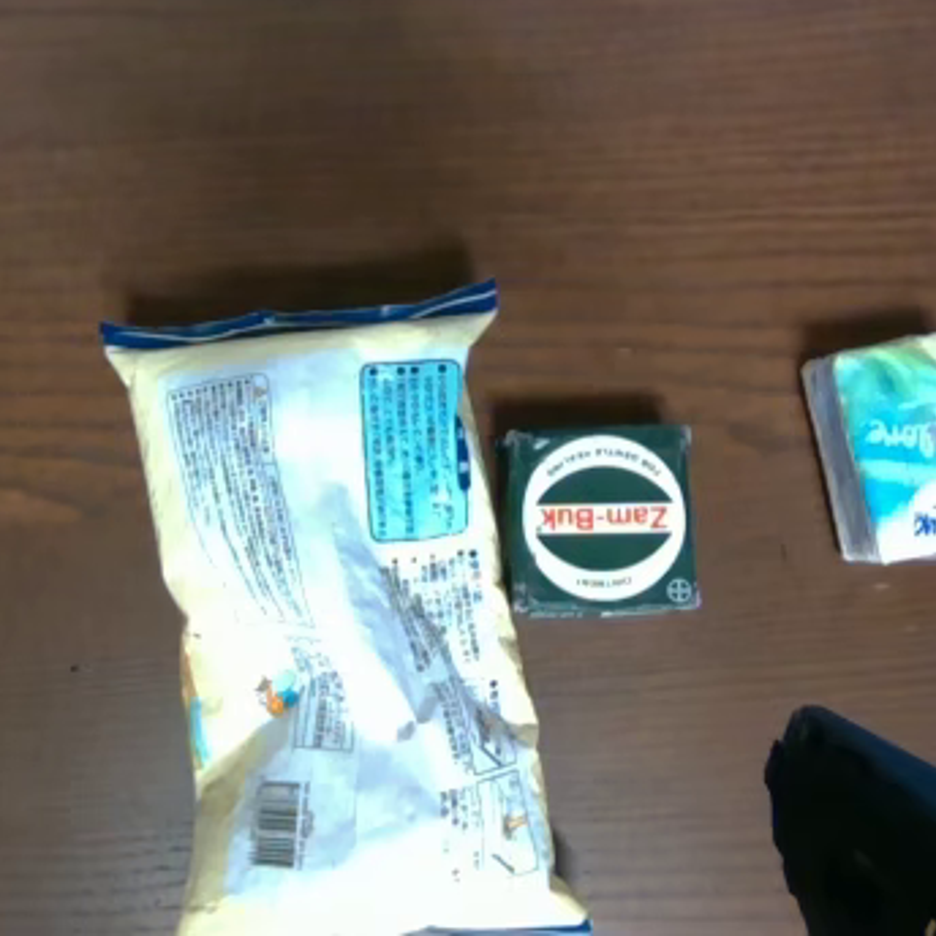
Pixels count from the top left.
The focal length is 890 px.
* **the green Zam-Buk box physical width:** 62 millimeters
